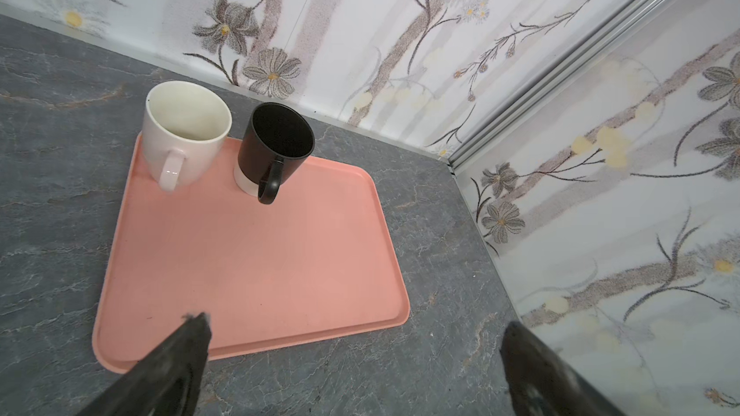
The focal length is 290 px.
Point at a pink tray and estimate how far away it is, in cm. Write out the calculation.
Location: (290, 271)
Endpoints: (109, 258), (384, 218)
Apparent size = √((384 - 109)² + (258 - 218)²) = 278 px
True size ≈ 38.5 cm
Depth = focal length · true size / apparent size = 290 · 38.5 / 278 = 40.2 cm
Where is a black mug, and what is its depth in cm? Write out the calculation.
Location: (261, 160)
Endpoints: (240, 188), (296, 112)
Apparent size = √((296 - 240)² + (188 - 112)²) = 94 px
True size ≈ 12.4 cm
Depth = focal length · true size / apparent size = 290 · 12.4 / 94 = 38.3 cm
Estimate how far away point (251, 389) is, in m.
0.295
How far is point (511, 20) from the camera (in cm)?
60.7
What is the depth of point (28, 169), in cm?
29.0
